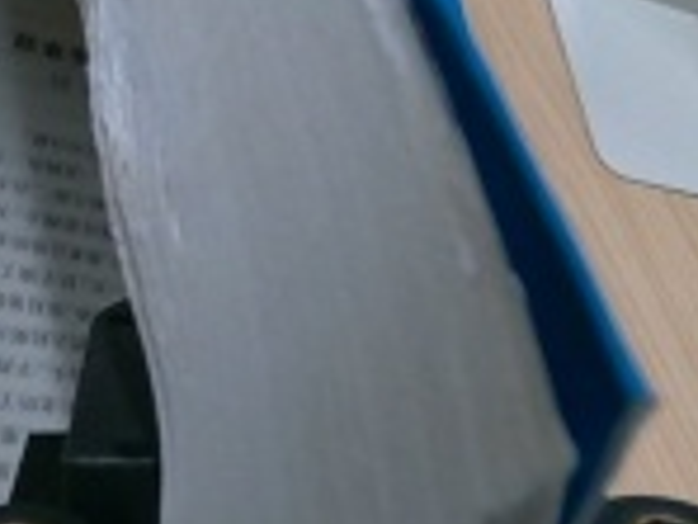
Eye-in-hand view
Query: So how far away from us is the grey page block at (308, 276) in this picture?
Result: 0.084 m.
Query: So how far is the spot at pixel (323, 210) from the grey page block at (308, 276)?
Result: 0.006 m.
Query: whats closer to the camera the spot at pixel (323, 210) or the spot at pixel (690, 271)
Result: The spot at pixel (323, 210).
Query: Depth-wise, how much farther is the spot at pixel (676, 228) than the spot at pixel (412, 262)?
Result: 0.233 m.
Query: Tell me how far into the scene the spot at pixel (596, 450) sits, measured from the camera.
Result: 0.074 m.
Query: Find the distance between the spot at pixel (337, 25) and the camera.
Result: 0.091 m.
